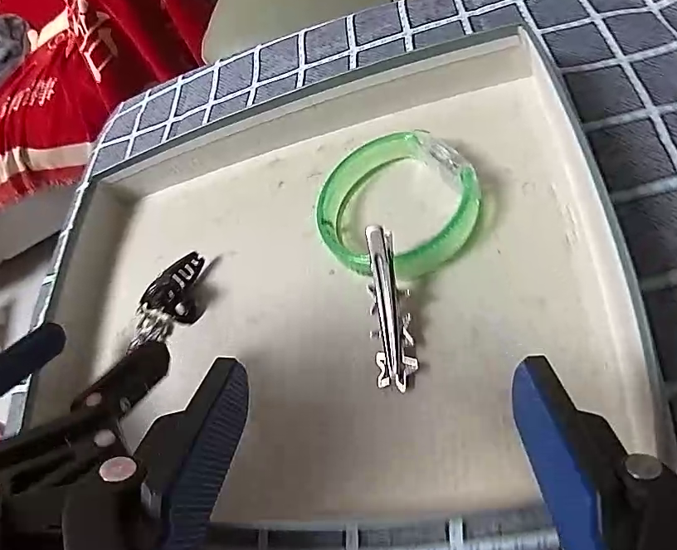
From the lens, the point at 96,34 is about 0.701 m away.
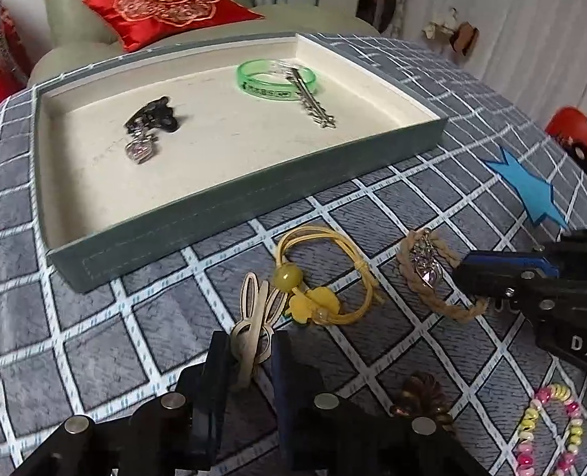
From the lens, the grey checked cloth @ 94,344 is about 0.114 m away.
